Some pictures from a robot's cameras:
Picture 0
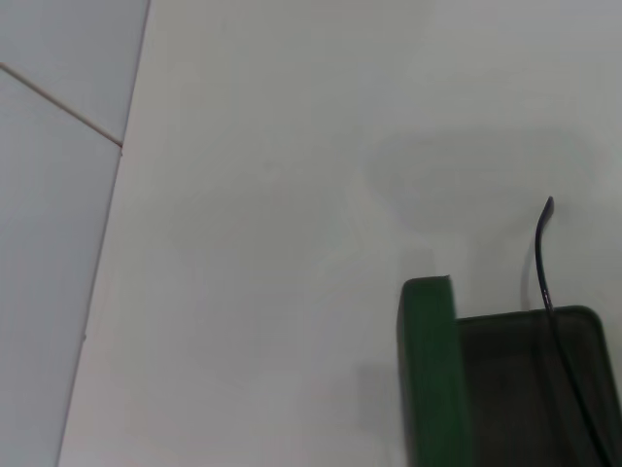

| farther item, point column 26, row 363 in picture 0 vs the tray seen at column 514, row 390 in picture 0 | point column 26, row 363 in picture 0 |
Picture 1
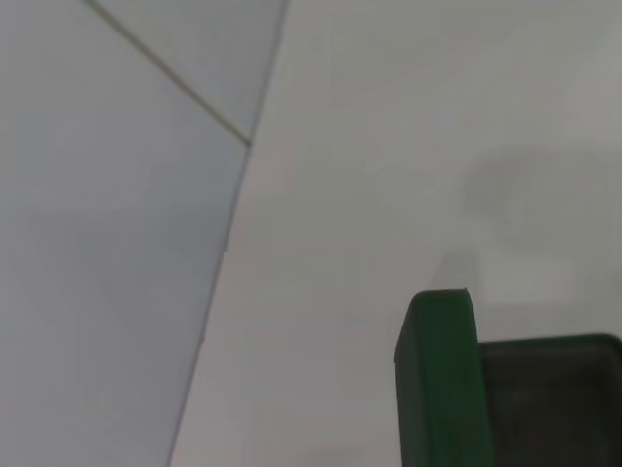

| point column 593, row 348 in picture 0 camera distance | 232 mm |
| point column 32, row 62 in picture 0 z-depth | 368 mm |
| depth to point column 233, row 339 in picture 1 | 416 mm |
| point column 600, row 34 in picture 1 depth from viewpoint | 376 mm |
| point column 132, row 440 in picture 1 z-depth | 383 mm |
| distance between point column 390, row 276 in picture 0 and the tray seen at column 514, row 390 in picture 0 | 81 mm |
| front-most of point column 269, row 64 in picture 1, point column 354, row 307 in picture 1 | point column 354, row 307 in picture 1 |
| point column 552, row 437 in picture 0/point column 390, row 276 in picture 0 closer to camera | point column 552, row 437 in picture 0 |
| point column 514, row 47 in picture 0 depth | 310 mm |
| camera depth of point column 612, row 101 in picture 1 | 355 mm |
